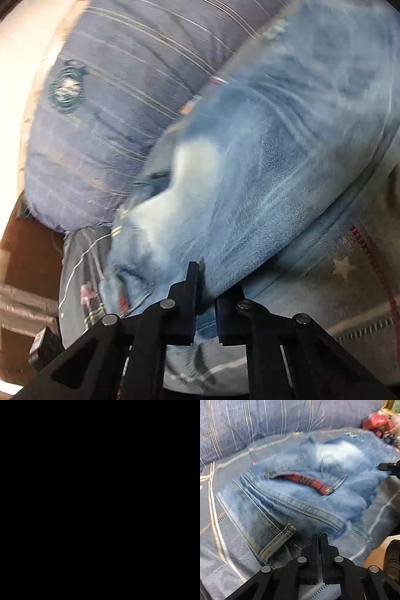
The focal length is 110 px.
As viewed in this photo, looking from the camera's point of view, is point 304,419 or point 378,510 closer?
point 378,510

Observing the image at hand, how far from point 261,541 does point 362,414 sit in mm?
998

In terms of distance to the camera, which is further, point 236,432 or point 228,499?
point 236,432

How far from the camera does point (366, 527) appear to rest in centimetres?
18.7

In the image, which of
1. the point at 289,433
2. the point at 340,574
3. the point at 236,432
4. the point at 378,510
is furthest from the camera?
the point at 289,433

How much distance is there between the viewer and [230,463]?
1.005 ft

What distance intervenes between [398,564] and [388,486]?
0.271 meters

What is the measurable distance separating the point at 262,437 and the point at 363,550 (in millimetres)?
492

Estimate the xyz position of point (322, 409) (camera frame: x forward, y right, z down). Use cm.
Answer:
(45.0, 9.3, -47.5)

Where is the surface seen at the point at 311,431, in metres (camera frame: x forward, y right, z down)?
(0.508, 0.047, -0.355)

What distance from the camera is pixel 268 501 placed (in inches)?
6.30

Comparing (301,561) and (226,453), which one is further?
(226,453)

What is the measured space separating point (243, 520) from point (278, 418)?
0.426m

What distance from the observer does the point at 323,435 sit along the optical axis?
1.328 ft

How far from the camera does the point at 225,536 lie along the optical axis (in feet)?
0.555

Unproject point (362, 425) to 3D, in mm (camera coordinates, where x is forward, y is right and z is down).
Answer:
(658, 456, -603)

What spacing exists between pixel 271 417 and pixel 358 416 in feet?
2.121

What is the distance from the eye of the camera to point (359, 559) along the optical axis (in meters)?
0.158

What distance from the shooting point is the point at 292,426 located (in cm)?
44.3

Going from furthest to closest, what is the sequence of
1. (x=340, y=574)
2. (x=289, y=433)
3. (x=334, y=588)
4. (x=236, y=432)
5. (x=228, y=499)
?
1. (x=289, y=433)
2. (x=236, y=432)
3. (x=228, y=499)
4. (x=334, y=588)
5. (x=340, y=574)

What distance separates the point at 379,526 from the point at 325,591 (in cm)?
16.9

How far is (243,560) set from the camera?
14.3 cm

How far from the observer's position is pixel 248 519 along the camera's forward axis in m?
0.163
